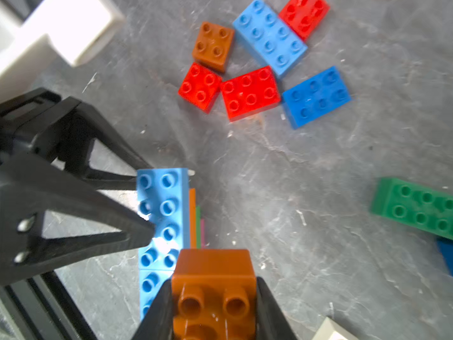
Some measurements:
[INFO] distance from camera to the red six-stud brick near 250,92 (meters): 0.19
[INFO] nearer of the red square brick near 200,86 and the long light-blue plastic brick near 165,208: long light-blue plastic brick
